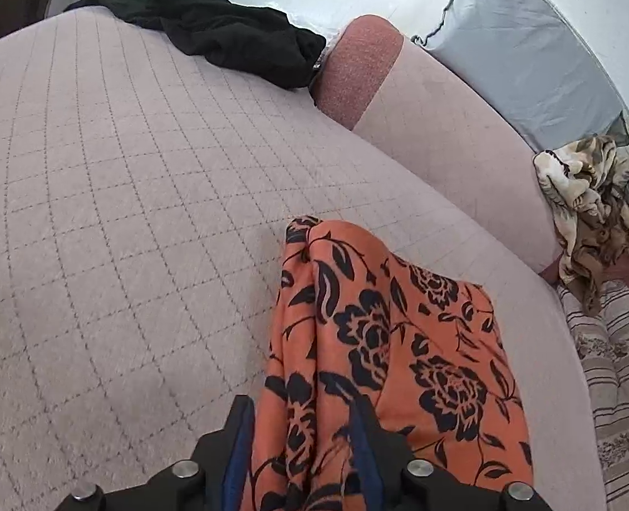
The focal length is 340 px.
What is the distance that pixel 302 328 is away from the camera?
203 millimetres

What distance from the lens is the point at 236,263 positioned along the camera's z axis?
9.89 inches

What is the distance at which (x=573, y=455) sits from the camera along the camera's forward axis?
38.2 cm

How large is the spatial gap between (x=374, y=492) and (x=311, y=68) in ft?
1.98

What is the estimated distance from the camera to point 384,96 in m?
0.58

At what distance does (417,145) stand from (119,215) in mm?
557

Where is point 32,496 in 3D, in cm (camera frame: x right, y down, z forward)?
(-13.5, 10.6, 8.9)

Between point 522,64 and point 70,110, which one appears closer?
point 70,110

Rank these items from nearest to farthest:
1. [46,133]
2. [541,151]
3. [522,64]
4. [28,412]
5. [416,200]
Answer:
[28,412] → [46,133] → [416,200] → [522,64] → [541,151]

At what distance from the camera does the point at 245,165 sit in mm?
337

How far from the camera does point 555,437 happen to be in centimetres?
37.4

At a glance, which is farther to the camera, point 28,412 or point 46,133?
point 46,133

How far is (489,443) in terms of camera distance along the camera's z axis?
18.2 centimetres

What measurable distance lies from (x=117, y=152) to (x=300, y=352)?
0.23m

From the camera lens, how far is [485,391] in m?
0.22

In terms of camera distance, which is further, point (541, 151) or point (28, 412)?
point (541, 151)

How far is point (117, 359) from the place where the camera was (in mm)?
160

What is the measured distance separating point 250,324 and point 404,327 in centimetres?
10.6

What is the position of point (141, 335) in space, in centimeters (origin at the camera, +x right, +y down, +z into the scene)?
(-10.1, 4.4, 17.6)

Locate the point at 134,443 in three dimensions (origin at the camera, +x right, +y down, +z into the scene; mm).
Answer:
(-92, 92, 137)

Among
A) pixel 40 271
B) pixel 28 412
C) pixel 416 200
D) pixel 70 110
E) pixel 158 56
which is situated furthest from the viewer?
pixel 416 200

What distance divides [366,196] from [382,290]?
0.22m

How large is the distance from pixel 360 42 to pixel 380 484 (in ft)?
2.24
